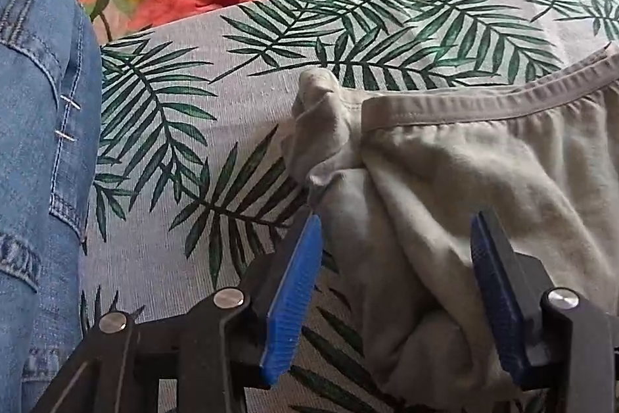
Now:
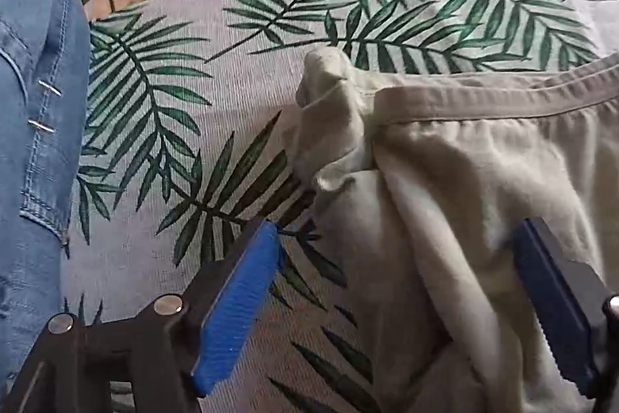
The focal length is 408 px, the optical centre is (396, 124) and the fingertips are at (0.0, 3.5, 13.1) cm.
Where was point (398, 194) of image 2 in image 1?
[384, 189]
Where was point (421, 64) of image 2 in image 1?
[401, 82]
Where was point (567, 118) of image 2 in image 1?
[534, 118]
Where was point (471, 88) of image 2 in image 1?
[446, 96]
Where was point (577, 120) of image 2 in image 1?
[544, 120]
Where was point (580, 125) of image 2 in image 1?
[546, 124]
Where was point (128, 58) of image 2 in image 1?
[138, 79]
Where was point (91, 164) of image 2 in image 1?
[107, 171]
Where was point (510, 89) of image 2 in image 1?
[481, 96]
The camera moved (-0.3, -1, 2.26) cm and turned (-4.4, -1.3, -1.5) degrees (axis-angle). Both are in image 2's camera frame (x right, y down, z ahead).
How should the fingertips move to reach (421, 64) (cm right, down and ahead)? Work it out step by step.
In image 1: (401, 82)
Lens distortion: small
Corrected for the turn = (401, 82) rotated by (4.4, 1.3, 1.5) degrees = (412, 50)
Shift in y = 50 - 64 = -14 px
Pixels from centre = 50 - 124 = -74 px
Depth = (focal length × move down - pixels from centre × move ahead) / shift = (408 × (-1) - (-74) × 2.26) / (-14) = (-408 - (-167.24)) / (-14) = -240.76 / (-14) = 17.2 cm
Right of the camera = (x - centre x) × depth / focal length = (421 - 396) × 17.2 / 408 = 1.1 cm
Down from the camera = (y - centre y) × depth / focal length = (64 - 124) × 17.2 / 408 = -2.5 cm
Offset = (right, down, depth) - fingertips = (1.1, -2.5, 17.2) - (0.0, 3.5, 13.1) = (1.1, -6.0, 4.1) cm
Between the fingers? no
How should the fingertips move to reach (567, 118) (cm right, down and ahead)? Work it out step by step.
In image 1: (534, 118)
Lens distortion: too large to triangulate
Estimated depth ≈ 14.3 cm
Right of the camera ≈ 6.4 cm
Down from the camera ≈ -0.2 cm
Offset = (right, down, depth) - fingertips = (6.4, -0.2, 14.3) - (0.0, 3.5, 13.1) = (6.4, -3.7, 1.2) cm
Between the fingers? no
